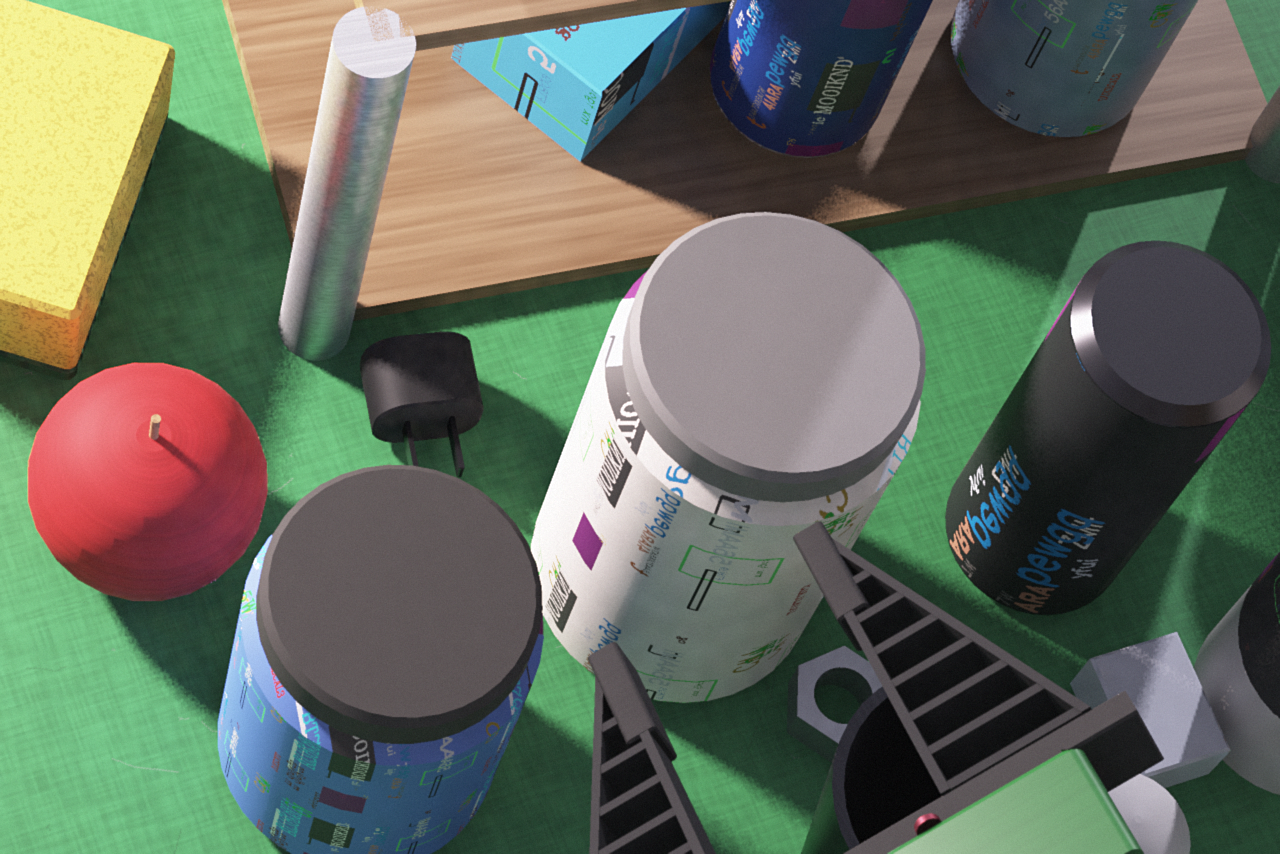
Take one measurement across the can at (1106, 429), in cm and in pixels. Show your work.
True size ≈ 5.2 cm
Edge pixels: (1021, 376), (1189, 481)
Apparent size = √((1189 − 1021)² + (481 − 376)²) = 198 px
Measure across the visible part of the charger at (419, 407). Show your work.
True size ≈ 3.1 cm
Edge pixels: (369, 417), (480, 397)
Apparent size = √((480 − 369)² + (417 − 397)²) = 113 px
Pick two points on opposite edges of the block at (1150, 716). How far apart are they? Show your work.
True size ≈ 4.0 cm
Edge pixels: (1119, 649), (1180, 782)
Apparent size = √((1180 − 1119)² + (782 − 649)²) = 146 px
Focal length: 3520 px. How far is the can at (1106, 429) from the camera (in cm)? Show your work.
Distance = focal length × true size ÷ apparent size = 3520 × 5.2 ÷ 198 = 92.4 cm
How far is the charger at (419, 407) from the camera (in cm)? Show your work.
Distance = focal length × true size ÷ apparent size = 3520 × 3.1 ÷ 113 = 96.6 cm
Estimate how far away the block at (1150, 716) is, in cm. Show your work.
Distance = focal length × true size ÷ apparent size = 3520 × 4.0 ÷ 146 = 96.4 cm
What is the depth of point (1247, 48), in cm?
109.9
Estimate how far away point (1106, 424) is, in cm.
89.5
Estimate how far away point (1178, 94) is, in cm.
107.7
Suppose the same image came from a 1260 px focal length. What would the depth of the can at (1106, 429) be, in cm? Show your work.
Distance = focal length × true size ÷ apparent size = 1260 × 5.2 ÷ 198 = 33.1 cm
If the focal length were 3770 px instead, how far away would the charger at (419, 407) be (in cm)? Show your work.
Distance = focal length × true size ÷ apparent size = 3770 × 3.1 ÷ 113 = 103.4 cm
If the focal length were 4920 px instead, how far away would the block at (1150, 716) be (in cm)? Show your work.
Distance = focal length × true size ÷ apparent size = 4920 × 4.0 ÷ 146 = 134.8 cm
